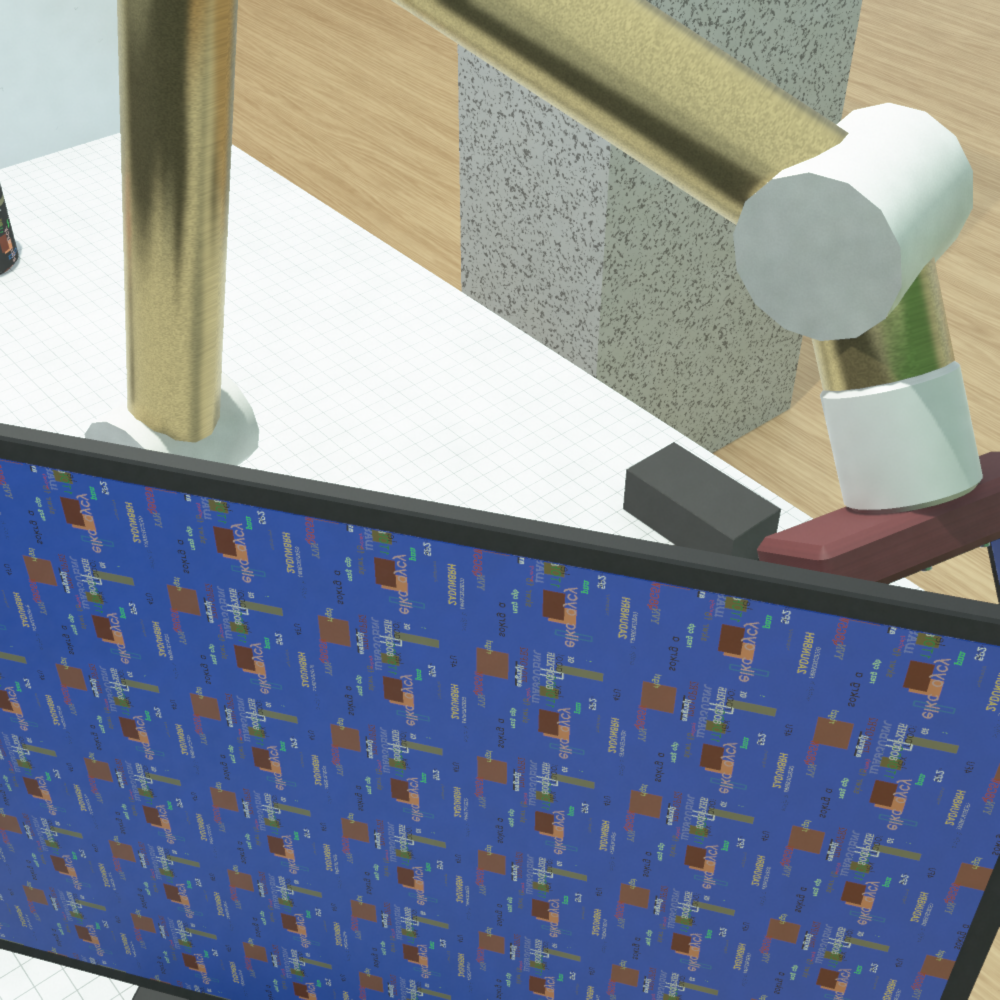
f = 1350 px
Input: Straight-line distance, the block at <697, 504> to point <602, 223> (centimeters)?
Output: Approximately 101.9 centimetres
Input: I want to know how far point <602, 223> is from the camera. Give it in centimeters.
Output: Approximately 191.2 centimetres
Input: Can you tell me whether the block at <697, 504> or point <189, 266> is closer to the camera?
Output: Point <189, 266>
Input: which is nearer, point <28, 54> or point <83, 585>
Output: Point <83, 585>
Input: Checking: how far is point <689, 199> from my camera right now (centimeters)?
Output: Approximately 200.6 centimetres
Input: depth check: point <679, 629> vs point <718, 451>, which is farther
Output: Point <718, 451>
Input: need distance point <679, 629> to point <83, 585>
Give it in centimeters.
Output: Approximately 20.6 centimetres
